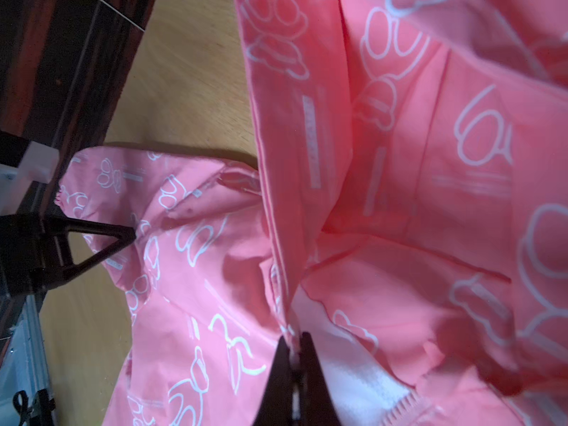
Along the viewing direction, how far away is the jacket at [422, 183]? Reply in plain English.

5.3 in or so.

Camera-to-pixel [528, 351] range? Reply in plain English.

4.0 in.

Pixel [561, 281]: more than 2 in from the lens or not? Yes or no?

yes

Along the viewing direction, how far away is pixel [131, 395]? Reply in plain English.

Estimated at 8.9 in.

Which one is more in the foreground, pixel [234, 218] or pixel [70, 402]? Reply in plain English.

Looks like pixel [234, 218].

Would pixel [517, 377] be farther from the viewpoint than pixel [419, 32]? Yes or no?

no

